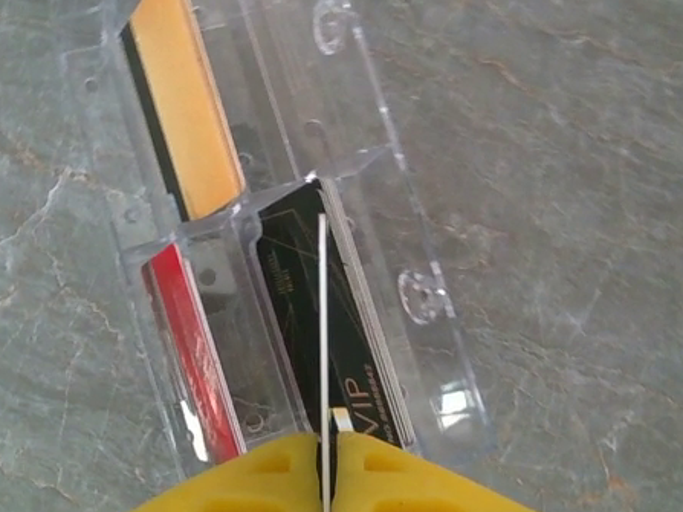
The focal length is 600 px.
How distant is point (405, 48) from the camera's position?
0.30 metres

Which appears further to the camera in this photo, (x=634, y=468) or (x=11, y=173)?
(x=634, y=468)

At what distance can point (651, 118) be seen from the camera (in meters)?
0.33

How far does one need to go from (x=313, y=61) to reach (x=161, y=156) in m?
0.07

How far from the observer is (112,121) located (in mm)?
264

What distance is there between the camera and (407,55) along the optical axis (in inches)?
11.77

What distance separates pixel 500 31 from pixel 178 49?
181 mm

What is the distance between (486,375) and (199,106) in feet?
0.60

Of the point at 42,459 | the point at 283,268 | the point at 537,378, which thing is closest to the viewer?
the point at 283,268

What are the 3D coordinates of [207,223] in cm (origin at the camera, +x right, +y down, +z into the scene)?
(-5.2, -1.2, 22.8)

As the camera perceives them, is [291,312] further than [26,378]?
No

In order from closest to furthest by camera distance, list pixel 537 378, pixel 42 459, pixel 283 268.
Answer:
pixel 283 268, pixel 42 459, pixel 537 378

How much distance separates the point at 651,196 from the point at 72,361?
299mm

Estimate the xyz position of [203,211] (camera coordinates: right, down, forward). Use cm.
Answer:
(-5.0, -1.6, 21.8)

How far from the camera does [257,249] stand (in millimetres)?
213

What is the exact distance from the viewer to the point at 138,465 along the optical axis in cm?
25.3

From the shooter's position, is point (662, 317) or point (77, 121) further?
point (662, 317)

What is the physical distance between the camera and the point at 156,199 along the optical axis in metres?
0.27

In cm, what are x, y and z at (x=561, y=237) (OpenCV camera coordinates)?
(11.3, -1.0, 30.7)

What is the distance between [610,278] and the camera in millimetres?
310

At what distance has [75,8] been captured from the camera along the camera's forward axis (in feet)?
0.87

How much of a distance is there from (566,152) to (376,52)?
0.367ft

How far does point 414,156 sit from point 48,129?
0.17 m
